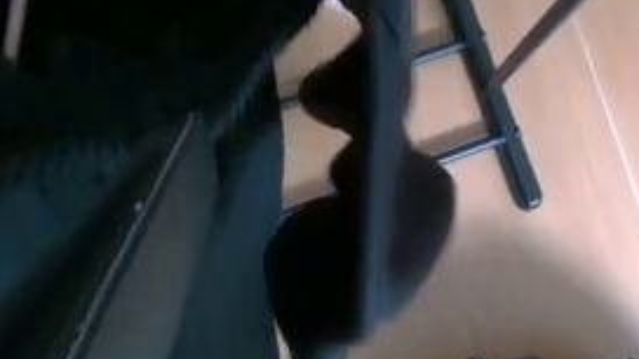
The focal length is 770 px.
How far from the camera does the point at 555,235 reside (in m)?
1.198

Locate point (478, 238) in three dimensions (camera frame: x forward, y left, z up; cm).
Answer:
(120.4, -25.3, -9.2)

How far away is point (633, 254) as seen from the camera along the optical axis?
1.190m

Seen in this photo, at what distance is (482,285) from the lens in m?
1.196

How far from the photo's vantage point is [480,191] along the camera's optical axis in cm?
121.1

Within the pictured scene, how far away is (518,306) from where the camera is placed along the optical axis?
1.189 meters

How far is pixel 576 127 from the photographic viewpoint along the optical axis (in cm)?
121.4

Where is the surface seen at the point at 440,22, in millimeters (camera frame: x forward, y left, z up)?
(1235, -198, 257)

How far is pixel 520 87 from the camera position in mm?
1223

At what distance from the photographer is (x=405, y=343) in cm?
119.3

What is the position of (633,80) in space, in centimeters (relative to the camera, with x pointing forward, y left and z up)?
(121.7, -52.1, 16.5)

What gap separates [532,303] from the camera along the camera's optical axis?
1.189 meters
